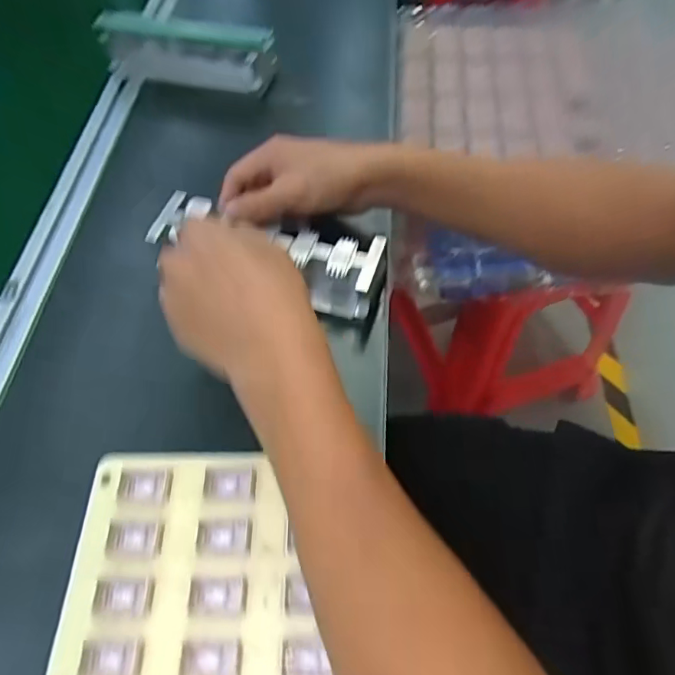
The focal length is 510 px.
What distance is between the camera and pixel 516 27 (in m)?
0.795

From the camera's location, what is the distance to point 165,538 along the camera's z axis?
31.1 centimetres

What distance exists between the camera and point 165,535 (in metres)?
0.312

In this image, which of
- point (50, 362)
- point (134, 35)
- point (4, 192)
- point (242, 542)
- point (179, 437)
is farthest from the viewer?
point (4, 192)

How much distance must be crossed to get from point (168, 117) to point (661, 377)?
2.797ft

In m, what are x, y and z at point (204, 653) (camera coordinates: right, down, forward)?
(-0.073, 0.174, 0.278)

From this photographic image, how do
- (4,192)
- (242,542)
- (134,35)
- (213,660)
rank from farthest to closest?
1. (4,192)
2. (134,35)
3. (242,542)
4. (213,660)

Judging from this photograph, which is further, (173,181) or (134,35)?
(173,181)

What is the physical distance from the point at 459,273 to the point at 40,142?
2.064 ft

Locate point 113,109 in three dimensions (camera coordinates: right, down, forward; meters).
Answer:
(-0.261, -0.265, 0.593)

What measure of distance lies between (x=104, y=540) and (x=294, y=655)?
0.132 metres

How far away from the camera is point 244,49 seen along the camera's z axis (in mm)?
560

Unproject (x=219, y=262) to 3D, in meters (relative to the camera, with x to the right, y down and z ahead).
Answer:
(-0.064, -0.041, 0.276)

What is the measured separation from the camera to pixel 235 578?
299 mm

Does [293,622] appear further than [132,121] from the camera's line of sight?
No

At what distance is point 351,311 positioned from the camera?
41.0 centimetres

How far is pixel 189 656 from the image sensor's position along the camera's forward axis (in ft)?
0.908

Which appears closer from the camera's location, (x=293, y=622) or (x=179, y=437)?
(x=293, y=622)

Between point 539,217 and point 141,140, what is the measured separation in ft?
1.625

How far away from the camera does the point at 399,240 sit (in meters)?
0.645

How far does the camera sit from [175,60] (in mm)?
582

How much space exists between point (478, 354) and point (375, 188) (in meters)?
0.572
